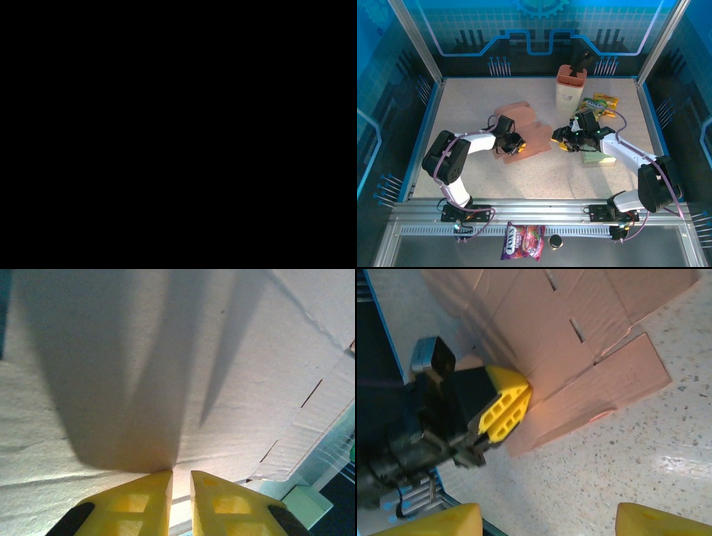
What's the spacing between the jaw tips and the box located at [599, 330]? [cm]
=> Distance is 13.7 centimetres.
